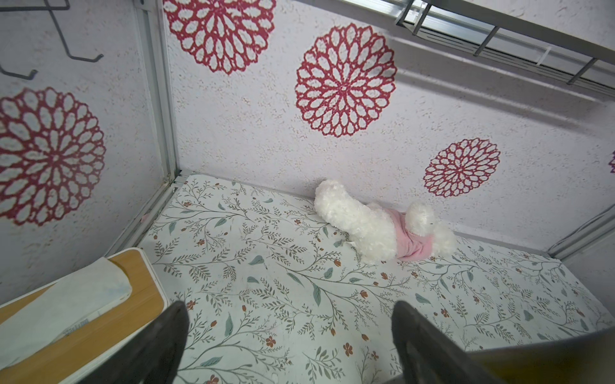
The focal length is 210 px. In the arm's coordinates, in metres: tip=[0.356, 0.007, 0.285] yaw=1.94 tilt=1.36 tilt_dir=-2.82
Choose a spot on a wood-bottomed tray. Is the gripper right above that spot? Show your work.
Wood-bottomed tray: pixel (146, 295)
Going straight down, the gripper lands: below the image
Error right in the image ≈ -0.146 m
Error up in the image ≈ 0.090 m
Image right, in the arm's axes = (cos(yaw), sin(yaw)) = (cos(1.94), sin(1.94)) = (-0.361, 0.933)
Image up, in the arm's axes = (-sin(yaw), cos(yaw)) = (-0.933, -0.361)
Move = error right × image right + error up × image up = -0.146 × (-0.361, 0.933) + 0.090 × (-0.933, -0.361) = (-0.031, -0.169) m
New position = tip + move = (0.356, 0.007) + (-0.031, -0.169) = (0.325, -0.162) m
Length of the move = √((-0.031)² + (-0.169)²) = 0.172 m
Lined up (within 0.02 m)? 0.172 ≥ 0.02, so no
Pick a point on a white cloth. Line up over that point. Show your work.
White cloth: pixel (66, 306)
Going straight down, the gripper lands: below the image
Error right in the image ≈ -0.221 m
Error up in the image ≈ 0.068 m
Image right, in the arm's axes = (cos(yaw), sin(yaw)) = (cos(1.94), sin(1.94)) = (-0.361, 0.933)
Image up, in the arm's axes = (-sin(yaw), cos(yaw)) = (-0.933, -0.361)
Move = error right × image right + error up × image up = -0.221 × (-0.361, 0.933) + 0.068 × (-0.933, -0.361) = (0.016, -0.231) m
New position = tip + move = (0.356, 0.007) + (0.016, -0.231) = (0.372, -0.224) m
Length of the move = √(0.016² + (-0.231)²) = 0.232 m
Lined up to begin with (within 0.02 m)? 0.232 ≥ 0.02, so no
